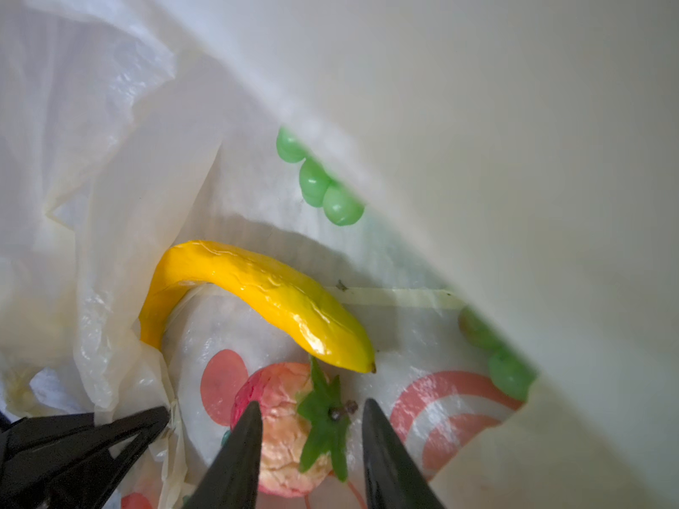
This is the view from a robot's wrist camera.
<question>What's the depth to point x=234, y=353? Roughly is fine. Reply in plain English.</question>
<answer>Point x=234, y=353 lies at roughly 184 millimetres from the camera.</answer>
<question>What's the depth to point x=251, y=407? Roughly is fine. Reply in plain English.</question>
<answer>Point x=251, y=407 lies at roughly 86 millimetres from the camera.</answer>
<question>What's the depth to point x=465, y=334? Roughly is fine. Reply in plain English.</question>
<answer>Point x=465, y=334 lies at roughly 130 millimetres from the camera.</answer>
